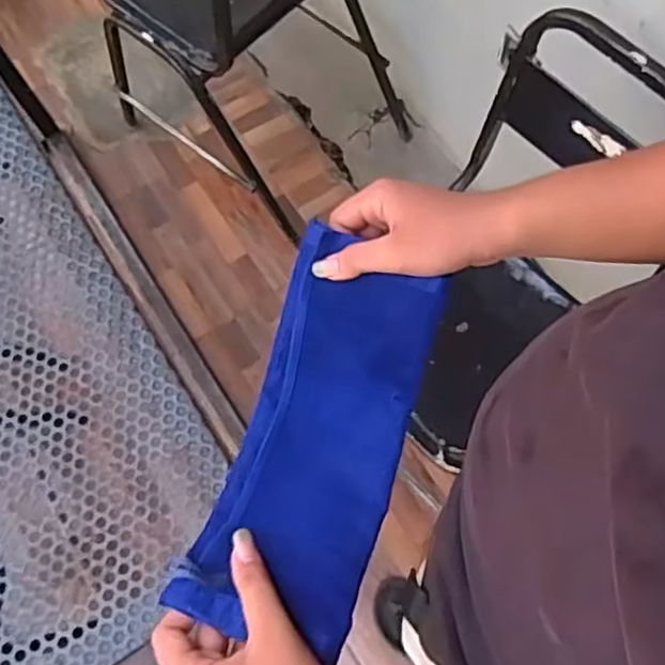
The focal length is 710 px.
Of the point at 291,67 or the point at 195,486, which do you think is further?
the point at 291,67

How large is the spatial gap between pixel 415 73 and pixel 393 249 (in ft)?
3.837

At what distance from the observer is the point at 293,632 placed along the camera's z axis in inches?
17.81

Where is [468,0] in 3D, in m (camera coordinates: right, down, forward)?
(0.270, -0.658, 1.351)

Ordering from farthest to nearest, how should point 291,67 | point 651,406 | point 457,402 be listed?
1. point 291,67
2. point 457,402
3. point 651,406

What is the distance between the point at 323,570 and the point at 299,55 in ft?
4.481

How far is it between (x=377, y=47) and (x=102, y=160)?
2.214 ft

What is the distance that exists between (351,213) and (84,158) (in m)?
1.309

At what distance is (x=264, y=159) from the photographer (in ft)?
5.302

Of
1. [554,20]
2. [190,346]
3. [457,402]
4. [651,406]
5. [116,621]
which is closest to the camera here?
[651,406]

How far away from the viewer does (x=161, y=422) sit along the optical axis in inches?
28.22

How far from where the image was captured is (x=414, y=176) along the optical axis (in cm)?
164.9

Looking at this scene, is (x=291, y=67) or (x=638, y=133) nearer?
(x=638, y=133)

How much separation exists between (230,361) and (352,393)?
942mm

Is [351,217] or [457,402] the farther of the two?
[457,402]

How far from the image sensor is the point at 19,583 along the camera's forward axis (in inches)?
26.94

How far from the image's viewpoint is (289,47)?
63.29 inches

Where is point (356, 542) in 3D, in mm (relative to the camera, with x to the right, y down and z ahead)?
(18, 147, 515)

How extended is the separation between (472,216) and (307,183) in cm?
114.7

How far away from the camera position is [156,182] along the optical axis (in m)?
1.622

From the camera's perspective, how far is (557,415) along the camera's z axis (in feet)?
1.093

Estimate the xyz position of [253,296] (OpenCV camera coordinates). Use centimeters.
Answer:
(-16.3, -7.8, 152.3)

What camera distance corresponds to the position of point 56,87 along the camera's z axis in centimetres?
172.9
